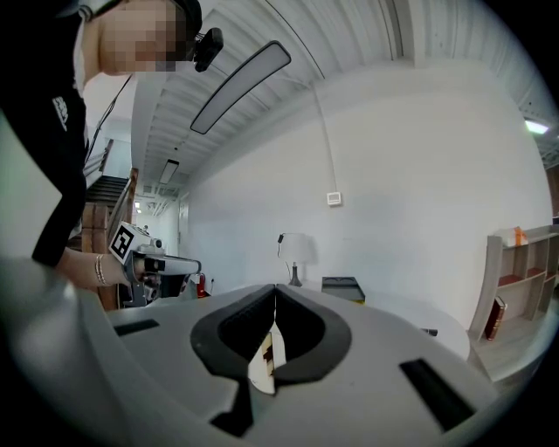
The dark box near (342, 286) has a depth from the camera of 25.0 in.
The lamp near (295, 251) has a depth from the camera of 31.1 in.
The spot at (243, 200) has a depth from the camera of 56.3 in.
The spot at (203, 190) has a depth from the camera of 83.9 in.
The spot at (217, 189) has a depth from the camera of 71.1 in.
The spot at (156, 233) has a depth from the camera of 178.6 in.
